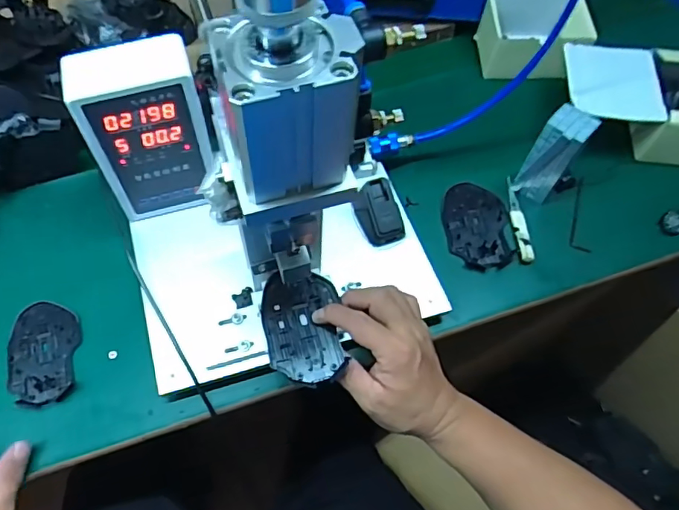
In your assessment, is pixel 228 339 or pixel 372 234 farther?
pixel 372 234

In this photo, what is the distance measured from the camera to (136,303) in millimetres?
532

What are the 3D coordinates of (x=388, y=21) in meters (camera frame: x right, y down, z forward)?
(0.067, -0.331, 0.753)

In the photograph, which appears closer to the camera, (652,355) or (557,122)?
(557,122)

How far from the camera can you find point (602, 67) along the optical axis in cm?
64.1

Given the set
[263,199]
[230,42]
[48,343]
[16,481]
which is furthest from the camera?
[48,343]

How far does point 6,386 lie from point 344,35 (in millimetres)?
476

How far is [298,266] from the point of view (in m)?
0.42

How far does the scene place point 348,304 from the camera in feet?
1.56

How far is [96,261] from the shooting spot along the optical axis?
56.2 centimetres

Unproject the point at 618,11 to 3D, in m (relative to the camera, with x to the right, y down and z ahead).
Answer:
(0.502, -0.440, 1.003)

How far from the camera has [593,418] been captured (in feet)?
3.20

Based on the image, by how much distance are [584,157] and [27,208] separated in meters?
0.67

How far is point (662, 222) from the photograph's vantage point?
2.046 ft

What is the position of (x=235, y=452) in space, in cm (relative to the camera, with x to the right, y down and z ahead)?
(-20.7, 39.3, 97.9)

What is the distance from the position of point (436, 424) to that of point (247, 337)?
19.2 centimetres

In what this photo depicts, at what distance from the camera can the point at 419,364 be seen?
454mm

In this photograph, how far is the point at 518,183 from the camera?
62.3 cm

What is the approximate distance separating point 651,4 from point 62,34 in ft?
3.16

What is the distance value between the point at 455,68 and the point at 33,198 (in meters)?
0.60

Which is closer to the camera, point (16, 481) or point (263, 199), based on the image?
point (263, 199)

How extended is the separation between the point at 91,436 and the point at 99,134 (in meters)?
0.29

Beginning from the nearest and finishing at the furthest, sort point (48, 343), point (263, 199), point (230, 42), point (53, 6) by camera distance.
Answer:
point (230, 42)
point (263, 199)
point (48, 343)
point (53, 6)
